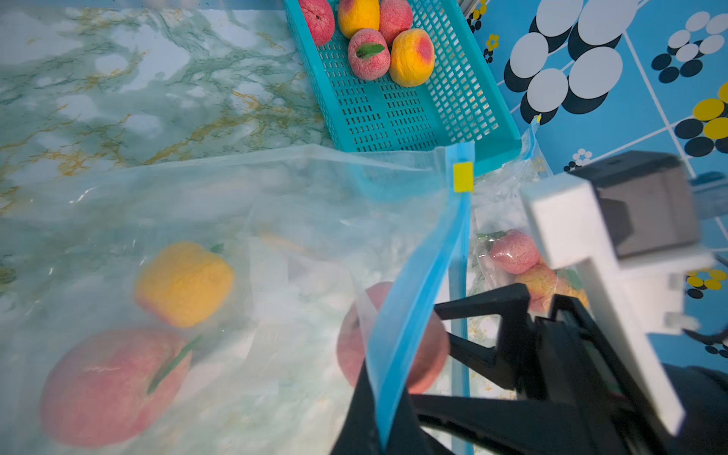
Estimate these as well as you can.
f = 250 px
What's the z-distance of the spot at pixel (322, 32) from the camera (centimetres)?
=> 35.7
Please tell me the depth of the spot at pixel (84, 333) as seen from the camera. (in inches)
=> 8.6
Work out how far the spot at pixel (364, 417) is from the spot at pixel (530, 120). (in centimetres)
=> 66.0
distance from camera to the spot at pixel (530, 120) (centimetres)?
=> 56.8
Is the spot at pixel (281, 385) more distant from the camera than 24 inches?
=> No
